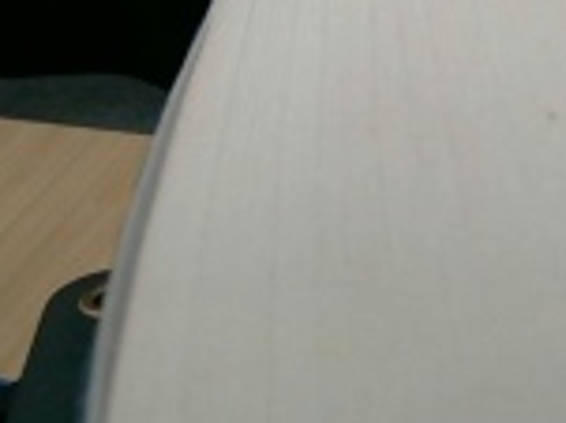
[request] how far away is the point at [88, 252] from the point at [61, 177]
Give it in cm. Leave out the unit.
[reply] 9.3
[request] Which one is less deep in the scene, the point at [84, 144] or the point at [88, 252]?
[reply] point at [88, 252]
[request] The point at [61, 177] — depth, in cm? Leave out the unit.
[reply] 59.8
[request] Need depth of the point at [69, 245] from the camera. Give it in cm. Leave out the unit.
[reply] 53.7
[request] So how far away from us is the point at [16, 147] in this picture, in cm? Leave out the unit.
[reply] 63.6
